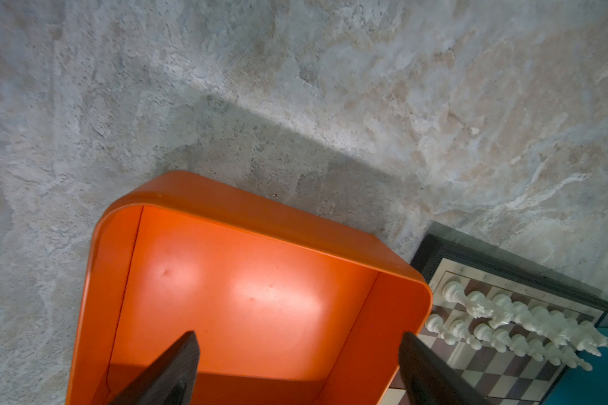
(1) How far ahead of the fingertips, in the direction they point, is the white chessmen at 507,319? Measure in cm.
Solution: 6.7cm or so.
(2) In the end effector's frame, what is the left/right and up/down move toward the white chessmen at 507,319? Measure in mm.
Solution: You'd move 172mm to the right and 70mm down.
